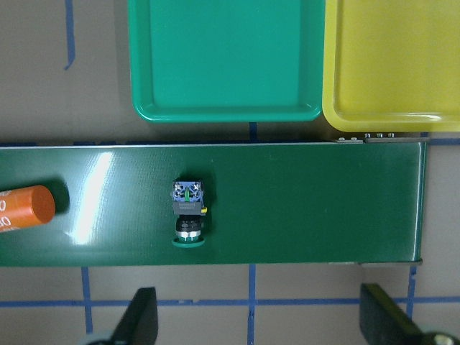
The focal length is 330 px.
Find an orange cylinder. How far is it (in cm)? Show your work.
Position in the image: (27, 206)
Edges: (22, 188), (29, 227)
Size in the image = √((29 − 22)² + (227 − 188)²) = 40 px
Real size ≈ 4.5 cm
Depth = focal length × real size ÷ size in the image = 330 × 4.5 ÷ 40 = 37.1 cm
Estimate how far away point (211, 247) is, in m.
0.414
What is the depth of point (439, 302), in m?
0.503
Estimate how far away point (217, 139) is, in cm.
46.4
